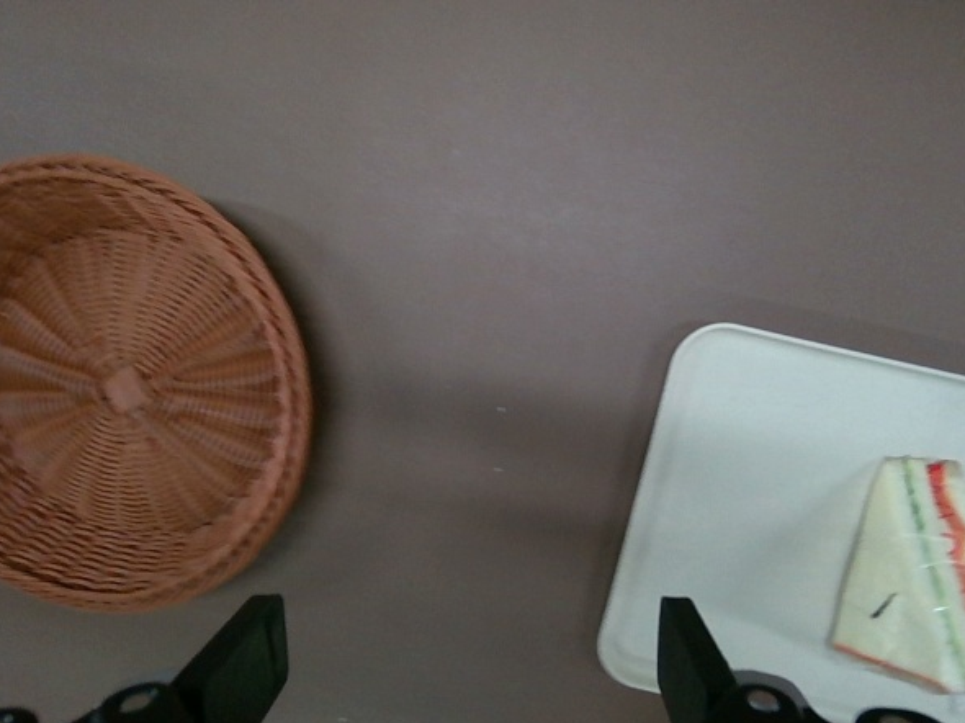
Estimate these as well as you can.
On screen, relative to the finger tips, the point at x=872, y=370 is higher.
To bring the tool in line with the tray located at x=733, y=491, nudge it right.
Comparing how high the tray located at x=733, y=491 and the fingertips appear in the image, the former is higher.
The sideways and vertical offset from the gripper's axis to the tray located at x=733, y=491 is 15.7 cm to the right and 5.4 cm down.
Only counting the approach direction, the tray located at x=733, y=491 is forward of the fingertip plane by 26.5 cm.
